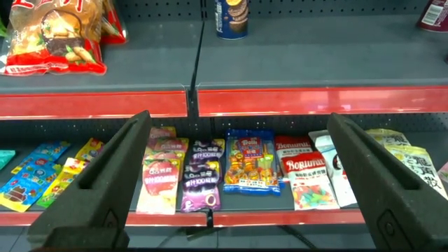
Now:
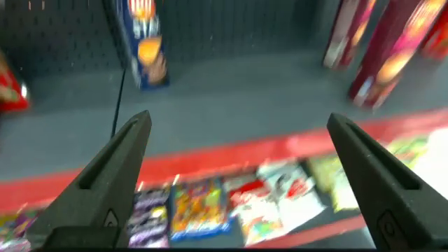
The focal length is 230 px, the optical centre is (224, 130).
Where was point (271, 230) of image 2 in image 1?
[321, 202]
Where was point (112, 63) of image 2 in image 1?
[193, 13]
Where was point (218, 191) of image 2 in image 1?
[271, 156]
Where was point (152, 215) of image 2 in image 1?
[208, 166]
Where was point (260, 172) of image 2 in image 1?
[316, 145]
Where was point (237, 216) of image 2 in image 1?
[289, 182]
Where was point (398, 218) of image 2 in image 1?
on the gripper
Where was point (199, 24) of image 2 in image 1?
out of view
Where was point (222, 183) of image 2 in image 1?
[276, 149]
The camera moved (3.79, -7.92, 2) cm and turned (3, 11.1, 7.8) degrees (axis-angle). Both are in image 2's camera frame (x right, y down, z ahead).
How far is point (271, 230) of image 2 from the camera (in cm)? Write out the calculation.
Same point in image 1: (321, 202)
Lens distortion: small
Without the rotation = (321, 202) rotated by (-3, -11.1, -7.8) degrees = (282, 200)
Shift in y = 200 - 230 = -30 px
Pixels from centre = 200 - 130 = 70 px
Depth = (focal length * move down - pixels from centre * move ahead) / shift = (230 * (-7.92) - 70 * 2) / (-30) = (-1821.6 - 140) / (-30) = -1961.6 / (-30) = 65.4 cm
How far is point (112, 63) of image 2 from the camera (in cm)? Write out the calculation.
Same point in image 1: (193, 13)
Lens distortion: small
Without the rotation = (193, 13) rotated by (-3, -11.1, -7.8) degrees = (132, 31)
Shift in y = 31 - 63 = -32 px
Pixels from centre = 31 - 130 = -99 px
Depth = (focal length * move down - pixels from centre * move ahead) / shift = (230 * (-7.92) - (-99) * 2) / (-32) = (-1821.6 - (-198)) / (-32) = -1623.6 / (-32) = 50.7 cm
